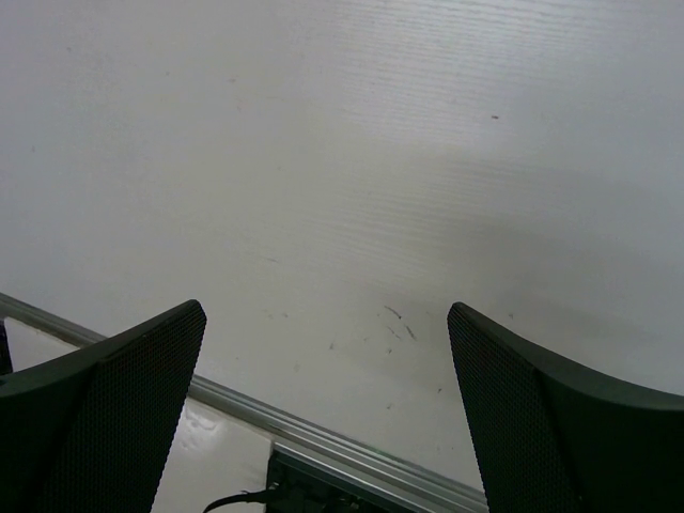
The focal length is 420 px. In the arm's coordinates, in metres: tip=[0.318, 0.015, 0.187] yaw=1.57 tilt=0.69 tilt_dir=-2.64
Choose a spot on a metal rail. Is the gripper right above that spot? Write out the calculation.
Metal rail: pixel (383, 475)
Going straight down, the gripper lands at: (425, 219)
Offset right in the picture ≈ -0.026 m
Offset up in the picture ≈ -0.250 m
Picture right, in the arm's axes = (cos(yaw), sin(yaw)) = (cos(1.57), sin(1.57)) = (0.001, 1.000)
Picture up, in the arm's axes = (-sin(yaw), cos(yaw)) = (-1.000, 0.001)
Move = offset right × picture right + offset up × picture up = -0.026 × (0.001, 1.000) + (-0.250) × (-1.000, 0.001) = (0.250, -0.026) m
New position = tip + move = (0.318, 0.015) + (0.250, -0.026) = (0.568, -0.011) m
Distance to move = √(0.250² + (-0.026)²) = 0.251 m
Lined up (within 0.02 m)? 0.251 ≥ 0.02, so no
